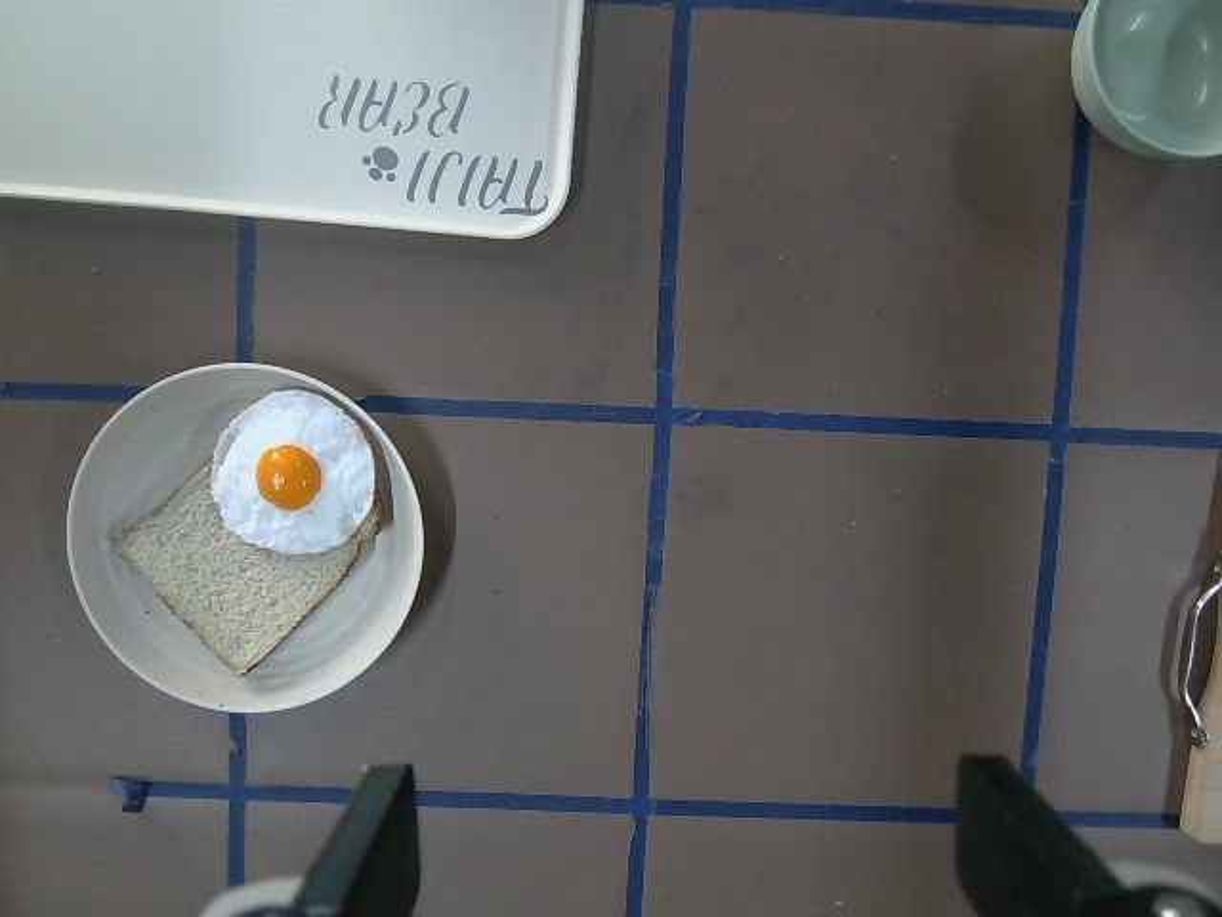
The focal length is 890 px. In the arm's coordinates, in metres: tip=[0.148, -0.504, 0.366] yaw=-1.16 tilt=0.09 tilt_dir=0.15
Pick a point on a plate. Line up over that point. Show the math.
Plate: pixel (159, 438)
Going straight down, the gripper lands at: (623, 543)
Error right in the image ≈ -0.263 m
Error up in the image ≈ 0.067 m
Image right, in the arm's axes = (cos(yaw), sin(yaw)) = (cos(-1.16), sin(-1.16)) = (0.399, -0.917)
Image up, in the arm's axes = (-sin(yaw), cos(yaw)) = (0.917, 0.399)
Move = error right × image right + error up × image up = -0.263 × (0.399, -0.917) + 0.067 × (0.917, 0.399) = (-0.043, 0.268) m
Goal = tip + move = (0.148, -0.504) + (-0.043, 0.268) = (0.105, -0.236) m
Distance to move = √((-0.043)² + 0.268²) = 0.271 m
Lined up before the move (within 0.02 m)? 0.271 ≥ 0.02, so no
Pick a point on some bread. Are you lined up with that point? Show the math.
Bread: pixel (243, 597)
Going straight down, the gripper lands at: (623, 543)
Error right in the image ≈ -0.218 m
Error up in the image ≈ -0.025 m
Image right, in the arm's axes = (cos(yaw), sin(yaw)) = (cos(-1.16), sin(-1.16)) = (0.399, -0.917)
Image up, in the arm's axes = (-sin(yaw), cos(yaw)) = (0.917, 0.399)
Move = error right × image right + error up × image up = -0.218 × (0.399, -0.917) + (-0.025) × (0.917, 0.399) = (-0.110, 0.190) m
Goal = tip + move = (0.148, -0.504) + (-0.110, 0.190) = (0.038, -0.314) m
Distance to move = √((-0.110)² + 0.190²) = 0.220 m
Lined up (within 0.02 m)? 0.220 ≥ 0.02, so no
